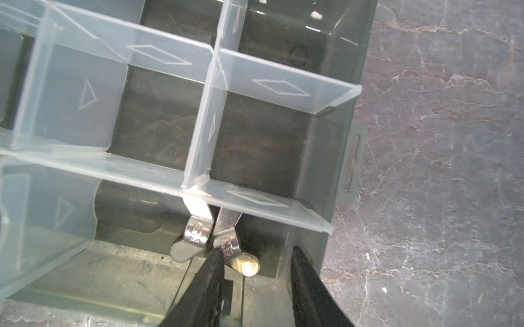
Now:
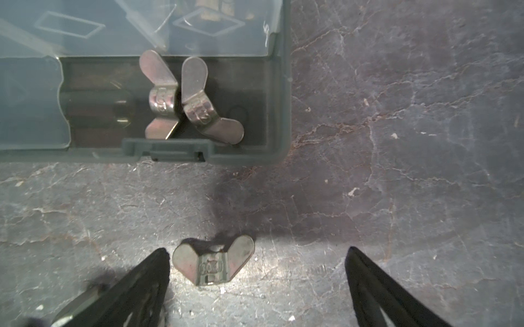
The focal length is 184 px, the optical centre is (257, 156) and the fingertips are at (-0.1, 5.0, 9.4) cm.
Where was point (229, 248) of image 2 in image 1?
out of view
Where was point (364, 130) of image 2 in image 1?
[361, 280]
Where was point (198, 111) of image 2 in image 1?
[226, 248]
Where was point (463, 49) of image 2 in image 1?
[451, 230]
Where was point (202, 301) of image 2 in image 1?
out of view
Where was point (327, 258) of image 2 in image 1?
out of view
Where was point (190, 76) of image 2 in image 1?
[225, 215]
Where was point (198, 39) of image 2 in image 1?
[240, 200]
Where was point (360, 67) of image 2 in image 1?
[369, 226]
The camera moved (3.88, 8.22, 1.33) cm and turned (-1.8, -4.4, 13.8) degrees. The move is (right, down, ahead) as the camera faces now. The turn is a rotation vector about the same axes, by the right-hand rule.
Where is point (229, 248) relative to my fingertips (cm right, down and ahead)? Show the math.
Match in image 1: out of view, so can't triangulate
Estimated depth ≈ 13.2 cm
Right of the camera ≈ -2.0 cm
Down from the camera ≈ 6.2 cm
From the fingertips = (right, down, depth) - fingertips = (-2.0, 6.2, 13.2) - (-0.1, 5.0, 9.4) = (-1.9, 1.2, 3.8) cm
Would closing now pinch that exact spot? no
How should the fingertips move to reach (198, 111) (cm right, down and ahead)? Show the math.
Match in image 1: (226, 248)
Lens distortion: small
Corrected for the turn = (226, 248) rotated by (1.8, 4.4, -13.8) degrees = (262, 243)
Disparity in y = 243 - 111 = 132 px
Pixels from centre = 243 - 156 = 87 px
Depth = (focal length * move down - pixels from centre * move ahead) / disparity = (184 * 8.22 - 87 * 1.33) / 132 = (1512.48 - 115.71) / 132 = 1396.77 / 132 = 10.6 cm
Right of the camera ≈ -3.4 cm
Down from the camera ≈ -2.4 cm
From the fingertips = (right, down, depth) - fingertips = (-3.4, -2.4, 10.6) - (-0.1, 5.0, 9.4) = (-3.3, -7.4, 1.2) cm
Would closing now pinch that exact spot? no
